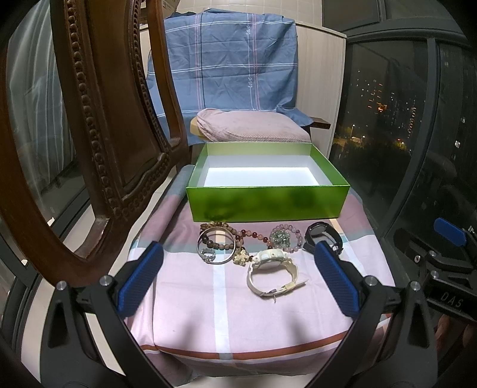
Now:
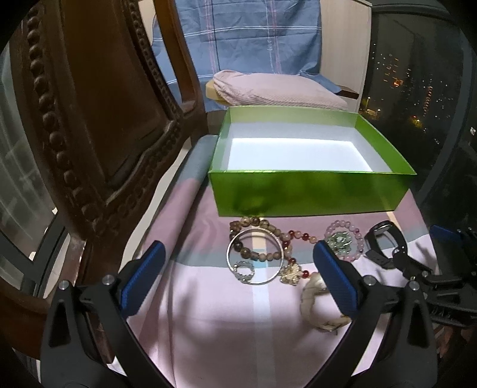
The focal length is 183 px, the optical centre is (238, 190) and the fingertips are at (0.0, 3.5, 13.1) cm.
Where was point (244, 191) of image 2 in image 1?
[213, 204]
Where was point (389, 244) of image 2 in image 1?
[329, 242]
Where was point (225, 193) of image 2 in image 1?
[199, 206]
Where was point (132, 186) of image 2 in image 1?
[137, 193]
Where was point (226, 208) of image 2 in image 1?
[199, 216]
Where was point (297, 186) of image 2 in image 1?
[254, 200]
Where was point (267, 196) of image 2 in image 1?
[230, 208]
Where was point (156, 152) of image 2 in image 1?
[152, 174]
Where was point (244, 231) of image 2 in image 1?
[209, 228]
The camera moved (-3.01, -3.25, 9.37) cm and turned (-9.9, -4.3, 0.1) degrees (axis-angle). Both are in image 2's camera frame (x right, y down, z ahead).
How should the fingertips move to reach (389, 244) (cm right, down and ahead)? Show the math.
Match in image 1: (329, 242)
Lens distortion: too large to triangulate
Depth ≈ 17.4 cm
Right of the camera ≈ 20.1 cm
Down from the camera ≈ 7.2 cm
From the fingertips = (right, down, depth) - fingertips = (20.1, 7.2, 17.4) - (0.0, 3.5, 13.1) = (20.1, 3.7, 4.3) cm
Is that point where the fingertips would close? no
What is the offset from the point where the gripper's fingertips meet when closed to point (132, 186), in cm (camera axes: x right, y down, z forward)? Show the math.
Match in image 1: (137, 193)
Lens distortion: large, but it mostly cancels out here
Without the rotation = (137, 193) rotated by (9.9, 4.3, -0.1) degrees = (153, 162)
Parallax in y = 162 - 186 = -24 px
Pixels from centre = 162 - 190 = -28 px
Depth = (focal length × move down - pixels from centre × move ahead) / parallax = (183 × (-3.25) - (-28) × 9.37) / (-24) = (-594.75 - (-262.36)) / (-24) = -332.39 / (-24) = 13.8 cm
Right of the camera ≈ -9.0 cm
Down from the camera ≈ -0.3 cm
From the fingertips = (right, down, depth) - fingertips = (-9.0, -0.3, 13.8) - (0.0, 3.5, 13.1) = (-9.0, -3.8, 0.7) cm
Is that point where the fingertips would close? no
